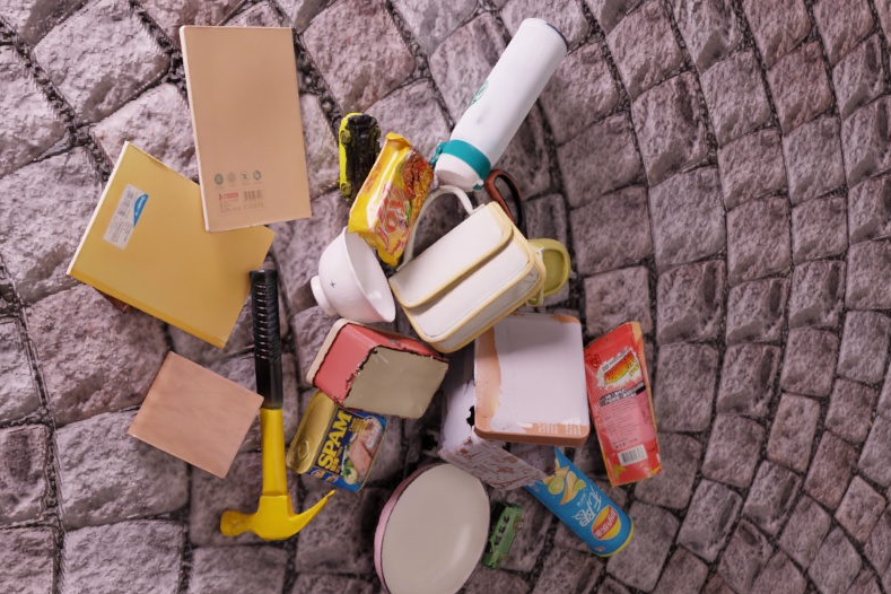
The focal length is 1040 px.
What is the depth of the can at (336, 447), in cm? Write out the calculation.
Edges: (364, 412), (333, 485)
Real size across the view ≈ 9.3 cm
Apparent size = √((364 − 333)² + (485 − 412)²) = 79 px
Distance from the camera = focal length × real size ÷ apparent size = 1040 × 9.3 ÷ 79 = 122.4 cm
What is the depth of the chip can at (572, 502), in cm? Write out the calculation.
Edges: (549, 476), (624, 546)
Real size across the view ≈ 13.9 cm
Apparent size = √((624 − 549)² + (546 − 476)²) = 103 px
Distance from the camera = focal length × real size ÷ apparent size = 1040 × 13.9 ÷ 103 = 140.3 cm
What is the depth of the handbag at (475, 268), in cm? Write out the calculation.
Edges: (412, 328), (526, 238)
Real size across the view ≈ 17.0 cm
Apparent size = √((526 − 412)² + (328 − 238)²) = 145 px
Distance from the camera = focal length × real size ÷ apparent size = 1040 × 17.0 ÷ 145 = 121.9 cm
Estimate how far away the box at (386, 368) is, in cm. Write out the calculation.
Edges: (318, 350), (437, 390)
Real size across the view ≈ 14.2 cm
Apparent size = √((437 − 318)² + (390 − 350)²) = 126 px
Distance from the camera = focal length × real size ÷ apparent size = 1040 × 14.2 ÷ 126 = 117.2 cm
